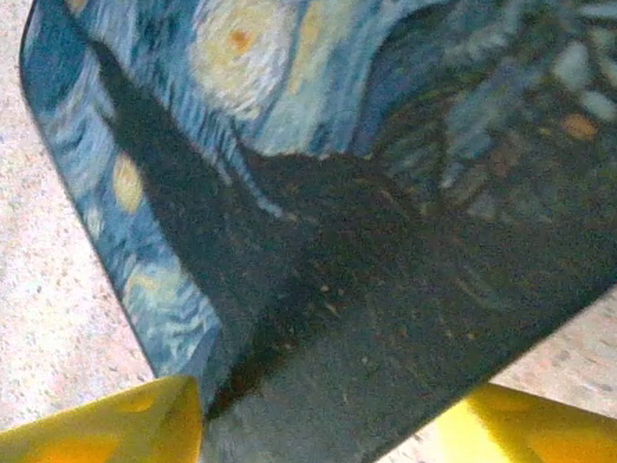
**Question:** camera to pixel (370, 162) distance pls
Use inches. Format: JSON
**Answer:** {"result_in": 2.7}

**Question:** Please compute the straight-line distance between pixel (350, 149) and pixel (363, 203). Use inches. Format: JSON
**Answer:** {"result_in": 0.3}

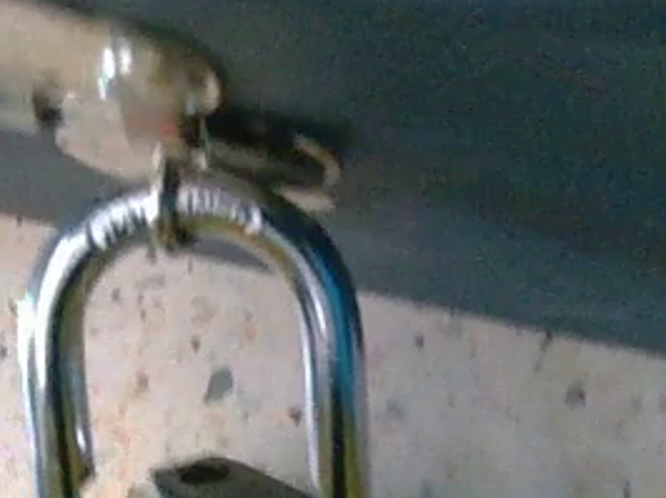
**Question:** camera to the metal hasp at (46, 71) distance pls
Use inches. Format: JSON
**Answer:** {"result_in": 2.6}

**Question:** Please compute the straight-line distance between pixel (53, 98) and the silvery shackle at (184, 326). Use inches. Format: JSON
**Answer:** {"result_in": 2.1}

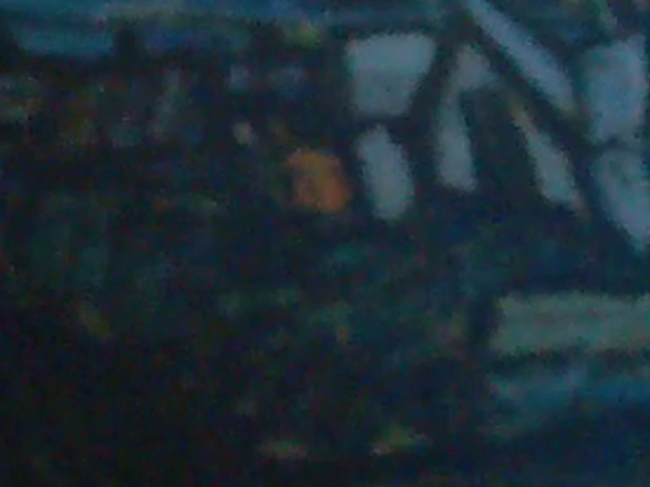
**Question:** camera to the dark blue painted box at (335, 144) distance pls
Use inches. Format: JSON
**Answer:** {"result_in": 3.8}

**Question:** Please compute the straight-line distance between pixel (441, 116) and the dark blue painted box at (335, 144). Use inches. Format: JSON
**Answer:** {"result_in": 0.5}

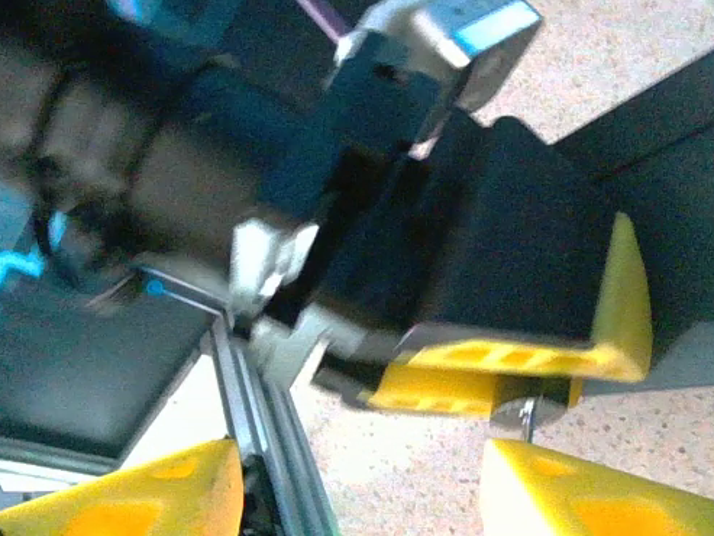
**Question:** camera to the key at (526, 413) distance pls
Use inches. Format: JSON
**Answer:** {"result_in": 5.8}

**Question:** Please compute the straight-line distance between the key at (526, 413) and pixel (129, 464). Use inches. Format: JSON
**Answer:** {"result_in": 27.0}

